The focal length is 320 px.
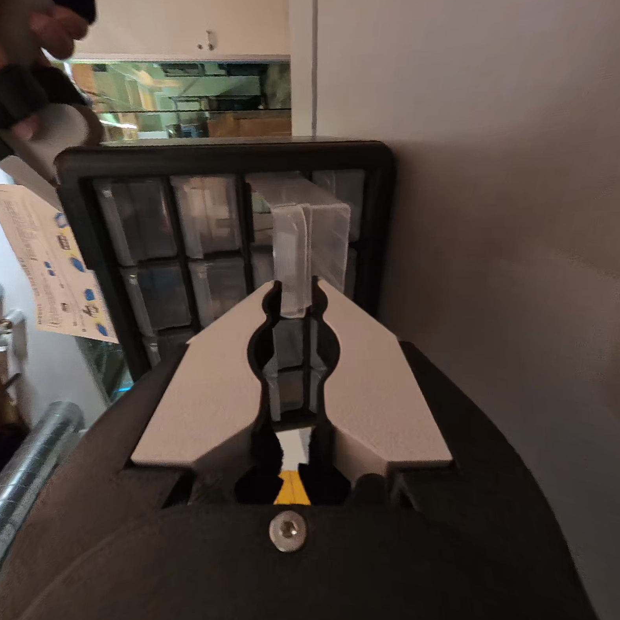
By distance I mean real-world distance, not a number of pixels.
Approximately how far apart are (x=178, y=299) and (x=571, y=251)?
233 millimetres

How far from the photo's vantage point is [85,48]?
294.3cm

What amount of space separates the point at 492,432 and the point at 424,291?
14.7 centimetres

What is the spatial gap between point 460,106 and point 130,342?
0.260m

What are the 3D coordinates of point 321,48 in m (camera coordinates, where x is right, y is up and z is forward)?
(0.012, 0.291, 0.353)

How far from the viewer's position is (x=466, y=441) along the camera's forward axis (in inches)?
2.70

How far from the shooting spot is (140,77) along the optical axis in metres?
3.732

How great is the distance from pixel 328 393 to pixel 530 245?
0.108m

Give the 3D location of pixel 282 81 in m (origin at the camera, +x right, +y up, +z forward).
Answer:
(-0.377, 2.996, 4.153)

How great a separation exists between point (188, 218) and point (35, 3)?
0.138 metres

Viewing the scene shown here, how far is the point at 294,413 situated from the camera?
33.4cm

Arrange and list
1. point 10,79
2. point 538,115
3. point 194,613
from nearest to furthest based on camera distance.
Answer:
point 194,613 → point 538,115 → point 10,79

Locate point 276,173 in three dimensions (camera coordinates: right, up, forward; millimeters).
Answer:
(-24, 92, 213)

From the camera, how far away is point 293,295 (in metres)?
0.158

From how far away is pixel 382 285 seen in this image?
0.269 metres

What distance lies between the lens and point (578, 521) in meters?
0.123

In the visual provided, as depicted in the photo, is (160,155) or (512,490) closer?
(512,490)

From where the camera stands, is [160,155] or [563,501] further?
[160,155]

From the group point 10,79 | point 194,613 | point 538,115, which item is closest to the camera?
point 194,613

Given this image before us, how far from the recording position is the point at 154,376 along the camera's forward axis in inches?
3.24

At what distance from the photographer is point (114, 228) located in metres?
0.201

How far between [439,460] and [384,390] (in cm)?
2.0

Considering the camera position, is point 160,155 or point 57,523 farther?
point 160,155
